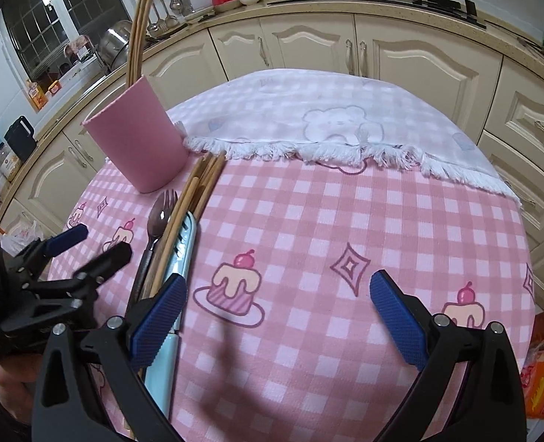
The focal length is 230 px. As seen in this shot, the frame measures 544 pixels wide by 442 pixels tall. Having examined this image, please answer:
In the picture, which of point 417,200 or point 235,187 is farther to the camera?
point 235,187

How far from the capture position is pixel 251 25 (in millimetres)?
662

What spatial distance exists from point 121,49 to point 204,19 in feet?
1.765

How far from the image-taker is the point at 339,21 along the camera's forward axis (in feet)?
1.463

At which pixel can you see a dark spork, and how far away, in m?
(158,221), 0.189 m

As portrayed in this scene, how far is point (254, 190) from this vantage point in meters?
0.191

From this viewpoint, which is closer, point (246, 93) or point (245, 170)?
point (245, 170)

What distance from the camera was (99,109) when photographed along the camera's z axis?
0.593 ft

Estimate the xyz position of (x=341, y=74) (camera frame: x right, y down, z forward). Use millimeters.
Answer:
(97, -205, 265)

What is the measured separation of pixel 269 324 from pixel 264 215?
8.1cm

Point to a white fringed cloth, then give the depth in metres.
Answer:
(314, 129), 0.210 metres

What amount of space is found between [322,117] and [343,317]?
190 millimetres

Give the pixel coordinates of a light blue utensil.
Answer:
[177, 262]

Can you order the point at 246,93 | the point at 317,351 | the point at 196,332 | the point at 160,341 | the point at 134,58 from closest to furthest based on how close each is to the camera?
the point at 160,341 < the point at 317,351 < the point at 196,332 < the point at 134,58 < the point at 246,93

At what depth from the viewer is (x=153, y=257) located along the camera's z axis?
0.169 metres

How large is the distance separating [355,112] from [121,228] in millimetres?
284

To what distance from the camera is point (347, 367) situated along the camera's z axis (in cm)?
10.6

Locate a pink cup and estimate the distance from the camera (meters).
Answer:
(136, 136), 0.178 meters

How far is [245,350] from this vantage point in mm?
126

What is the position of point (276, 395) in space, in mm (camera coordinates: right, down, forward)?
(2, 102, 106)

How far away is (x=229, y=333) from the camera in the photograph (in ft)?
0.440
